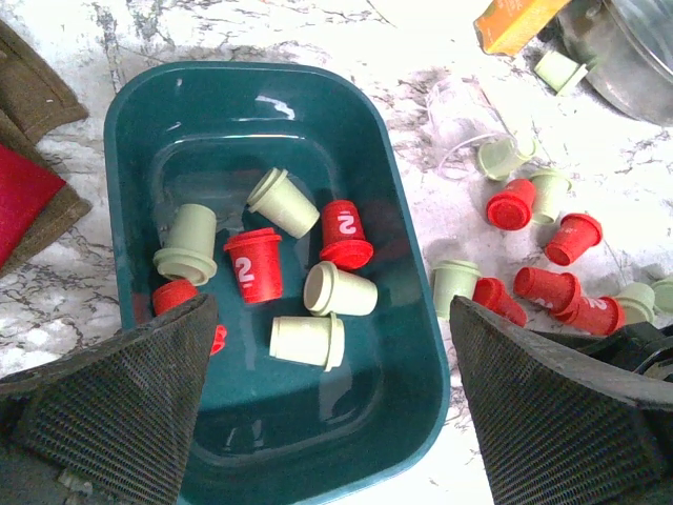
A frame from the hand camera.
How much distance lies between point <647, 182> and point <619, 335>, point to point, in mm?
340
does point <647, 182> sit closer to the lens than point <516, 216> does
no
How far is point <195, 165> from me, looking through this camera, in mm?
279
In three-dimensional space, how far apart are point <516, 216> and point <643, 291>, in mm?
141
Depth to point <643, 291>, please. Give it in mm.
359
